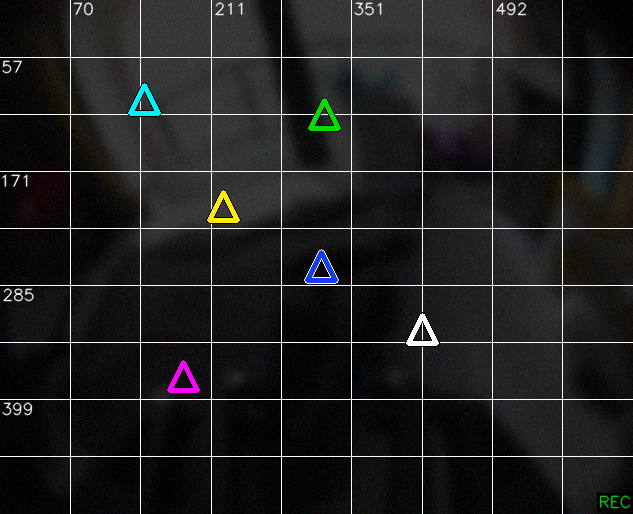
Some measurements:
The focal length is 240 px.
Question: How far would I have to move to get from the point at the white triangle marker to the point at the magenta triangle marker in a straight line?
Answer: 20.4 centimetres

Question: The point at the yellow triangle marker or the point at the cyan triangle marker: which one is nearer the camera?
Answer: The point at the yellow triangle marker

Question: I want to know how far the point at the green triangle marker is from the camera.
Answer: 153.3 centimetres

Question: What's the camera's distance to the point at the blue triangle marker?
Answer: 12.0 centimetres

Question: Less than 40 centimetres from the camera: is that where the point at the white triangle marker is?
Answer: Yes

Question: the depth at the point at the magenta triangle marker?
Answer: 18.0 centimetres

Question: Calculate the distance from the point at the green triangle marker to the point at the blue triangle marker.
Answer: 182.8 centimetres

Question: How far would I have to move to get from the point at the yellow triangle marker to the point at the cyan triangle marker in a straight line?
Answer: 186.9 centimetres

